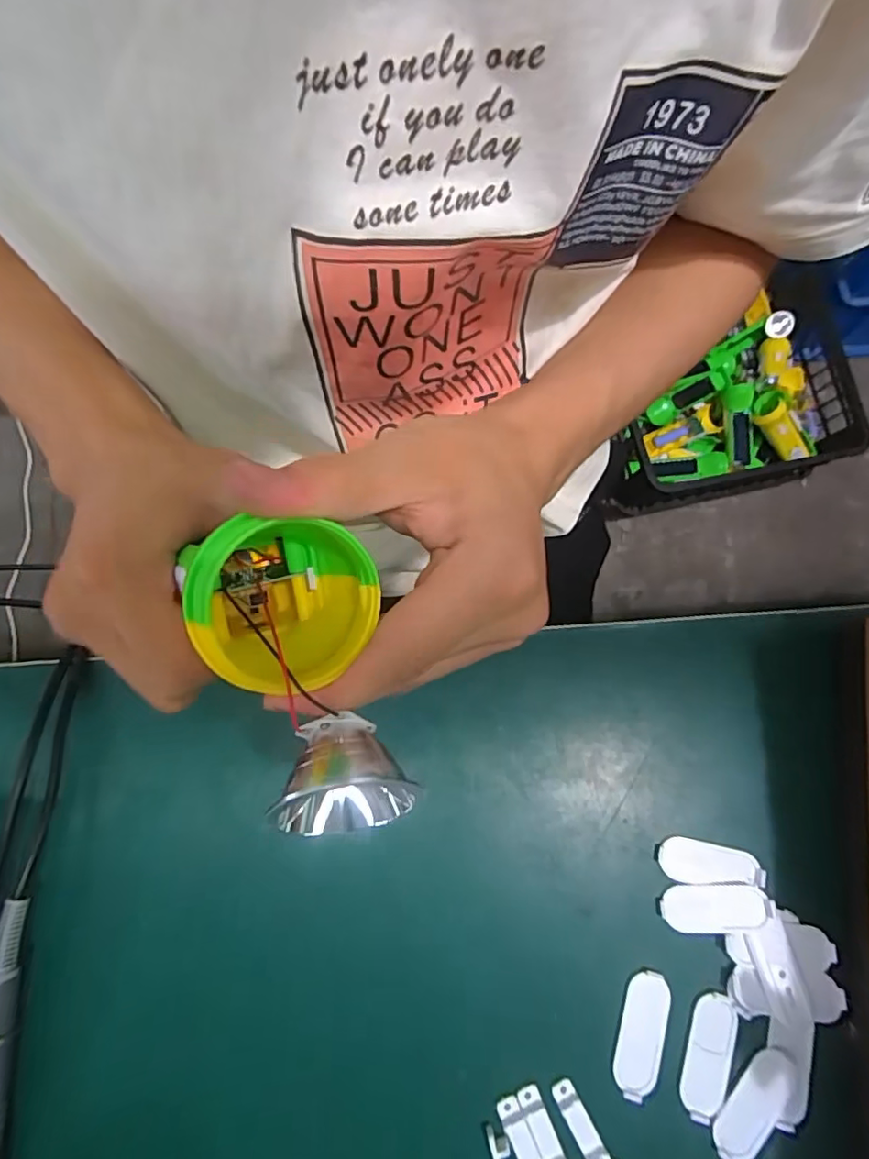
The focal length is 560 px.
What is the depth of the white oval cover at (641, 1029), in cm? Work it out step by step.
Edges: (654, 972), (630, 1101)
Real span ≈ 6.0 cm
Span in pixels = √((654 − 630)² + (1101 − 972)²) = 131 px
Distance = focal length × real span / span in pixels = 560 × 6.0 / 131 = 25.6 cm
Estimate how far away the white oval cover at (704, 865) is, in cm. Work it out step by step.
Edges: (656, 860), (760, 865)
Real span ≈ 5.1 cm
Span in pixels = √((760 − 656)² + (865 − 860)²) = 104 px
Distance = focal length × real span / span in pixels = 560 × 5.1 / 104 = 27.5 cm
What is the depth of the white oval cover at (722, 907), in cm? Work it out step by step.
Edges: (660, 910), (770, 910)
Real span ≈ 5.2 cm
Span in pixels = 770 − 660 = 110 px
Distance = focal length × real span / span in pixels = 560 × 5.2 / 110 = 26.5 cm
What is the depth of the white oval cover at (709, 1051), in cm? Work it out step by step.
Edges: (722, 994), (697, 1122)
Real span ≈ 5.9 cm
Span in pixels = √((722 − 697)² + (1122 − 994)²) = 130 px
Distance = focal length × real span / span in pixels = 560 × 5.9 / 130 = 25.4 cm
